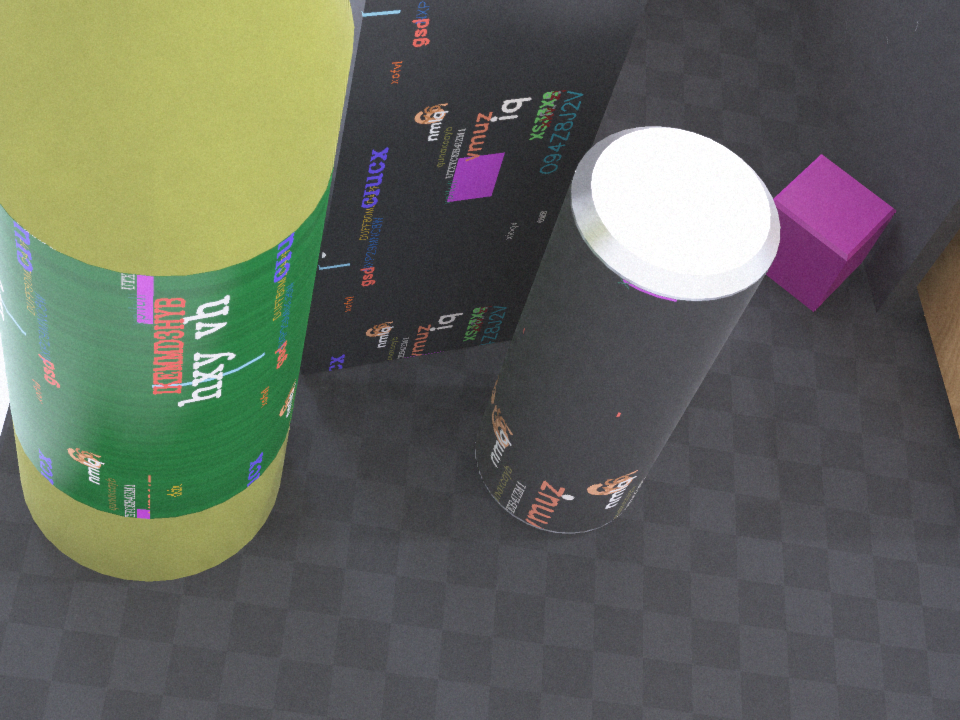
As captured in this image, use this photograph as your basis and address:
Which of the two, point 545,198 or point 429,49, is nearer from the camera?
point 429,49

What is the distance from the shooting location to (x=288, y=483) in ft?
1.495

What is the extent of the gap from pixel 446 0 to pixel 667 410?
125 mm

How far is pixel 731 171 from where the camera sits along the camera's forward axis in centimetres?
37.5

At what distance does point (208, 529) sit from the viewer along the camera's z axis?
41.4cm

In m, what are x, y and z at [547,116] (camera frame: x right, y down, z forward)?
(0.018, -0.064, 0.401)

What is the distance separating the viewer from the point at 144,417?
0.354 meters

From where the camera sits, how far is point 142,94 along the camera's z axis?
0.270 m

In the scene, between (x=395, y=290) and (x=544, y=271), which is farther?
(x=395, y=290)

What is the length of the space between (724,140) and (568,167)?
160 millimetres

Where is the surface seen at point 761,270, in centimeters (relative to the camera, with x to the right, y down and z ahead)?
(6.8, -2.2, 36.4)

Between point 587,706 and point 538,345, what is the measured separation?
11.1 centimetres

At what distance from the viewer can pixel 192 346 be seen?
33.2 centimetres

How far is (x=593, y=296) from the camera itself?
368mm

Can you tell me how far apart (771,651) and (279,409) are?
0.563ft

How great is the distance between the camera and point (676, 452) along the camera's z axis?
1.601ft

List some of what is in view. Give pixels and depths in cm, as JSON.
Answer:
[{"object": "can", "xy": [622, 323], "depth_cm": 36.8}]

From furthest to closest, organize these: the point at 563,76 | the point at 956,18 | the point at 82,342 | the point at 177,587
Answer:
the point at 956,18 > the point at 177,587 > the point at 563,76 > the point at 82,342
